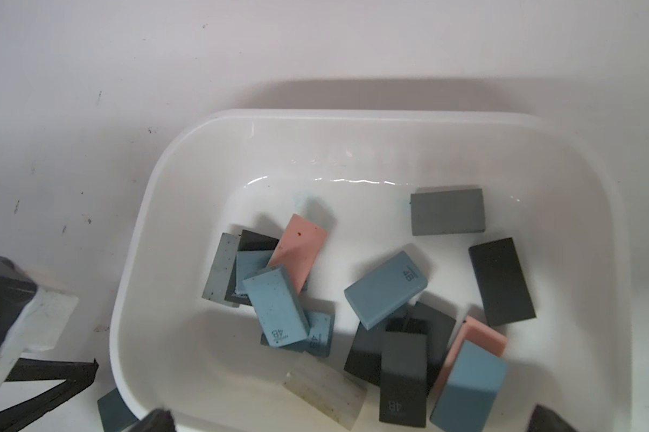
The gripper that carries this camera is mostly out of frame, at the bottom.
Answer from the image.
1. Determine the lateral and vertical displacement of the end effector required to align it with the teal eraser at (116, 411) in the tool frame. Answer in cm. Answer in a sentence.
The in-plane displacement from the gripper axis to the teal eraser at (116, 411) amounts to 15.7 centimetres to the left and 12.7 centimetres down.
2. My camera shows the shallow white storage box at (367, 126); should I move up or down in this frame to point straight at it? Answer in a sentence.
I'd say up.
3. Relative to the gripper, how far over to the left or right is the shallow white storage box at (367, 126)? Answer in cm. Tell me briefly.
0.9 centimetres to the right, approximately.
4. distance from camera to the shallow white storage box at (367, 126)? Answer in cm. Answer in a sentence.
The camera is 20.6 centimetres from the shallow white storage box at (367, 126).
